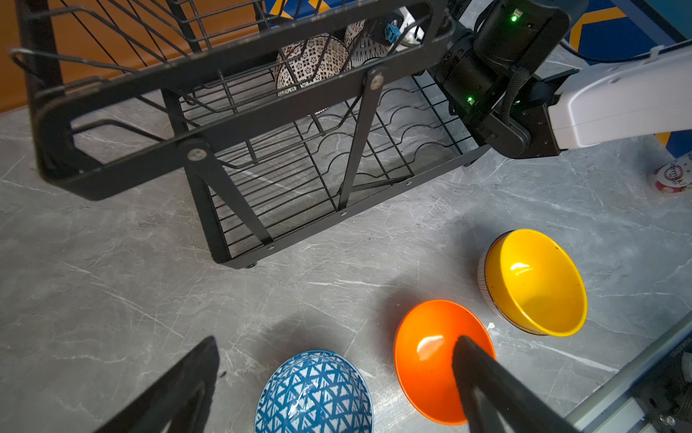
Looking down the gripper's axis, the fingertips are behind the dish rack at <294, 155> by 31 centimeters.
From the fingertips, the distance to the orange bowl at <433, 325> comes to 24 centimeters.
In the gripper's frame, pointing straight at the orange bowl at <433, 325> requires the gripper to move down.
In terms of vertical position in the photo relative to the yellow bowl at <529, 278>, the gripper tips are further down.
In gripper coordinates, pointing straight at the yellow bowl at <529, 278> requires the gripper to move down.
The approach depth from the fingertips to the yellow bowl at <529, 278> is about 18 centimeters.
